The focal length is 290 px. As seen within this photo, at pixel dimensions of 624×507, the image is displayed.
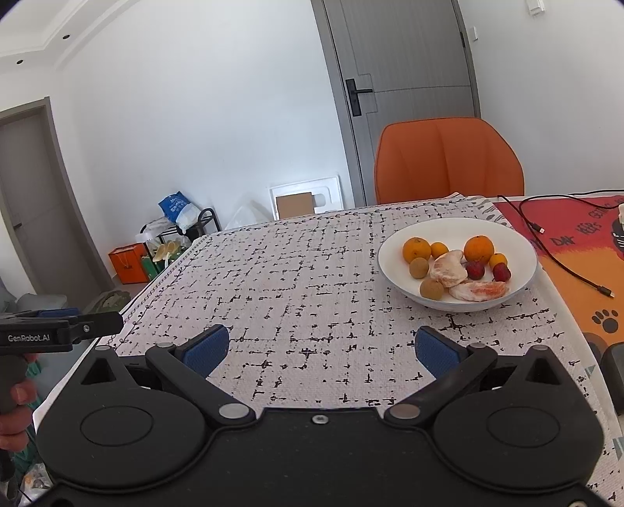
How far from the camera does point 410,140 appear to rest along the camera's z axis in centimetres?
79.1

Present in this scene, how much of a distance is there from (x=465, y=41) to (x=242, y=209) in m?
1.80

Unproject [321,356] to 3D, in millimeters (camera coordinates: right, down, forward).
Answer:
(1, 102, 288)

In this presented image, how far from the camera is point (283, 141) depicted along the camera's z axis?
5.729ft

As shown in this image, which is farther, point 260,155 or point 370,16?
point 260,155

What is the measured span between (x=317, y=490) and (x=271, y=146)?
6.295 ft

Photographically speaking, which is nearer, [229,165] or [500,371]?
[500,371]

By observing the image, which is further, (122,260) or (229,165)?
(122,260)

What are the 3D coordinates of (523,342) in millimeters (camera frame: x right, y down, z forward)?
(201, 85, 229)

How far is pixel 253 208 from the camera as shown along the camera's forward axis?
6.145 feet

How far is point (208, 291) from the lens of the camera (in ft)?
1.46

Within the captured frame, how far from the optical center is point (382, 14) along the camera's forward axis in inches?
49.24

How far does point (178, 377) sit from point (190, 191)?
2215 mm

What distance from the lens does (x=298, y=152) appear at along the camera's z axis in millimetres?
1770

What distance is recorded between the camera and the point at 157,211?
2.11 meters

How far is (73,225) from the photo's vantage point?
198.1cm

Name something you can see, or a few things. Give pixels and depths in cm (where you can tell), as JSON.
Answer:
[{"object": "patterned tablecloth", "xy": [296, 273], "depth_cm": 43.8}, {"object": "orange mat", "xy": [572, 296]}, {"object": "white bowl", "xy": [519, 250], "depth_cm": 31.3}, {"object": "black cable", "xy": [562, 265]}]

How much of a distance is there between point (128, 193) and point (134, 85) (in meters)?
0.91
